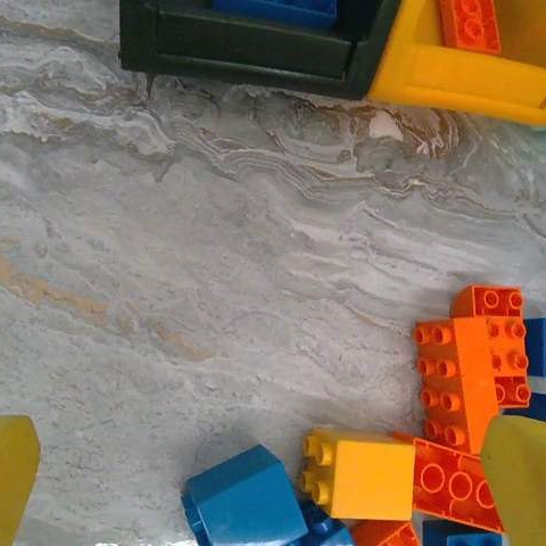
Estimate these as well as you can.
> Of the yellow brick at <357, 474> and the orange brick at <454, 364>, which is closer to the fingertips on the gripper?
the yellow brick
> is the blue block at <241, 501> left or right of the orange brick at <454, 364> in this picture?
left
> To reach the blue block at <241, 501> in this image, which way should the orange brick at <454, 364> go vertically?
down
